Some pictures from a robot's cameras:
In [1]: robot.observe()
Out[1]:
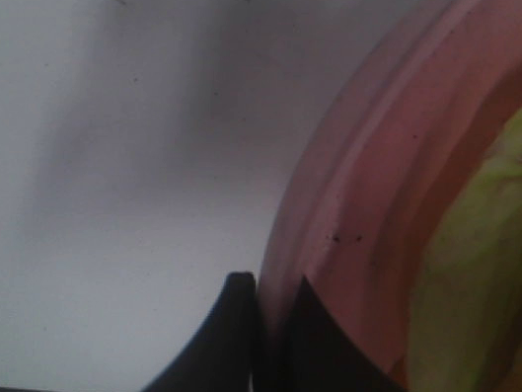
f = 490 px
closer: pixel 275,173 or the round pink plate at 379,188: round pink plate at 379,188
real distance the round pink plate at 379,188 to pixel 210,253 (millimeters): 107
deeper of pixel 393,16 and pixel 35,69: pixel 393,16
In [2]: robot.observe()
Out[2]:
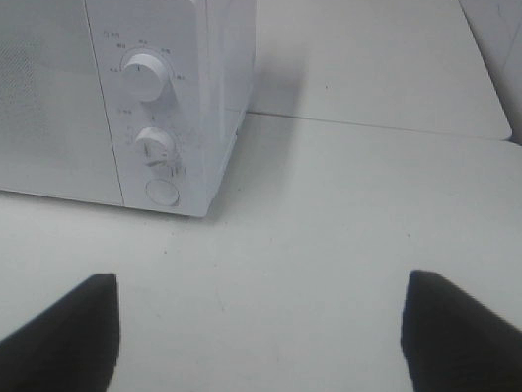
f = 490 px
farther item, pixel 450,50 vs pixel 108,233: pixel 450,50
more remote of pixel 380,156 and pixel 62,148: pixel 380,156
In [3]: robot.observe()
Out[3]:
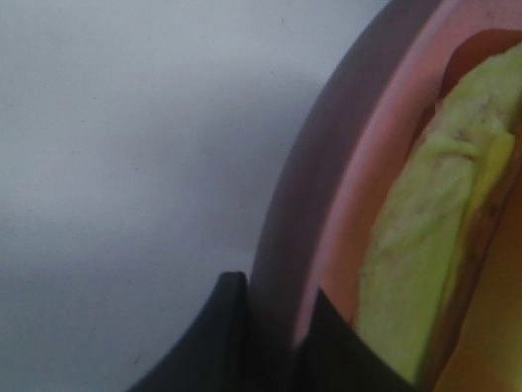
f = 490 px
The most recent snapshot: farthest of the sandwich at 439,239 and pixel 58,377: pixel 58,377
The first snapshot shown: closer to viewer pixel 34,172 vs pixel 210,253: pixel 34,172
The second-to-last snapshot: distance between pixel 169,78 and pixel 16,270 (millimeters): 253
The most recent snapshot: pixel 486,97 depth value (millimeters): 124
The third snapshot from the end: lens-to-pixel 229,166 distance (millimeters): 202
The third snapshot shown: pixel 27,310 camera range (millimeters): 232
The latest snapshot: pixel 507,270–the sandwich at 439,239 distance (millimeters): 16
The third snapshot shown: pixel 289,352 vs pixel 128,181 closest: pixel 289,352
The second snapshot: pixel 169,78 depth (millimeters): 430
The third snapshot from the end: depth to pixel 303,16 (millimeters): 189
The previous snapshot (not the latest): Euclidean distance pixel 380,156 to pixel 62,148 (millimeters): 396
